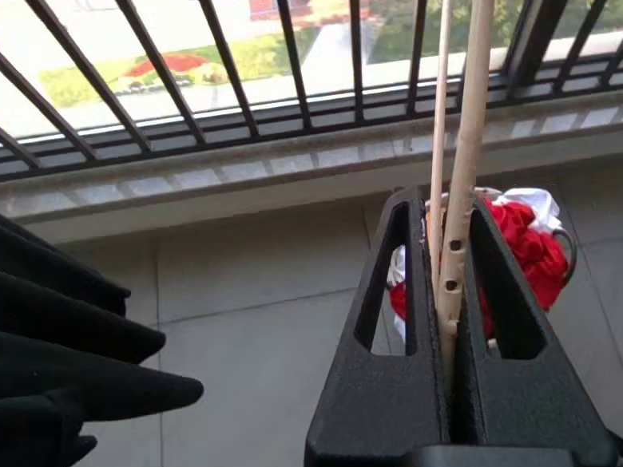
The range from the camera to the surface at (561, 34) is 1.1 m.
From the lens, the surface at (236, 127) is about 1.3 m away.
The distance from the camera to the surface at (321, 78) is 1.2 m.
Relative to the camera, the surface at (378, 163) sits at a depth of 1.3 m.
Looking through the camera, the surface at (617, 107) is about 1.3 m away.
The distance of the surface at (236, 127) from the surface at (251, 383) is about 0.7 m.
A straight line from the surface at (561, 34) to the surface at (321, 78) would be 0.6 m long.
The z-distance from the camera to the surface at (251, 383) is 1.4 m.
